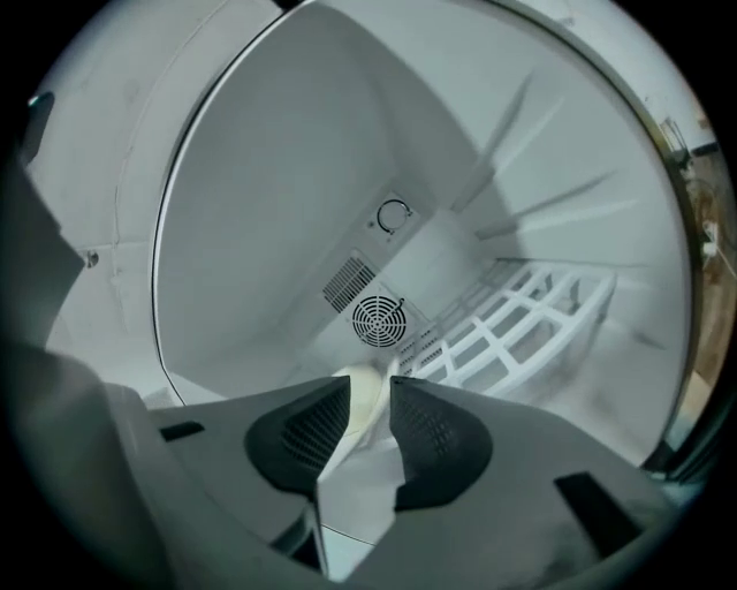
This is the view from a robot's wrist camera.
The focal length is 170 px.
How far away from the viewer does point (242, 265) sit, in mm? 138 millimetres.
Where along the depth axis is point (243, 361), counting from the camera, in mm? 220 millimetres.
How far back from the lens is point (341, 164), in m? 0.128 metres.
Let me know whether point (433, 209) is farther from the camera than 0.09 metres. Yep.
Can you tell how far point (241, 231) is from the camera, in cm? 11.1 centimetres.
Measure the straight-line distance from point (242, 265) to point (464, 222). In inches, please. 9.2 inches.
